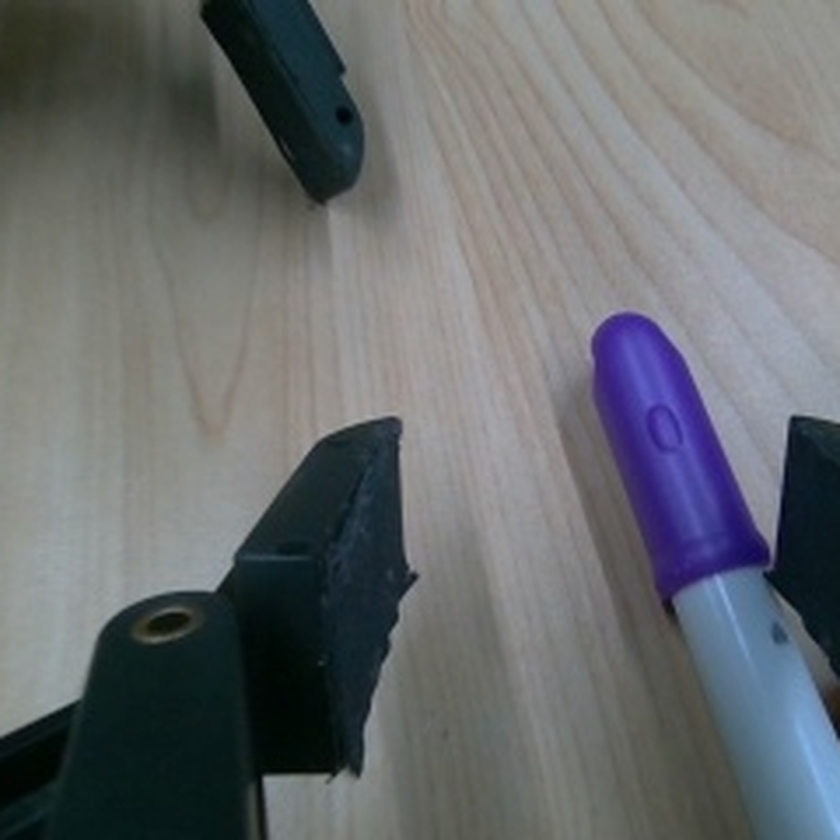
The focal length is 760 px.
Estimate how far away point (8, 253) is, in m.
0.143
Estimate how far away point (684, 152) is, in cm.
16.6
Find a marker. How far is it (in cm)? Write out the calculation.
Position in the image: (705, 544)
Endpoints: (673, 603), (762, 569)
Size in pixels = sqrt((762 - 673)**2 + (603 - 569)**2) = 95 px
Real size ~ 1.3 cm
Depth = focal length * real size / size in pixels = 760 * 1.3 / 95 = 10.4 cm
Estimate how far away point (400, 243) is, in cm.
14.9
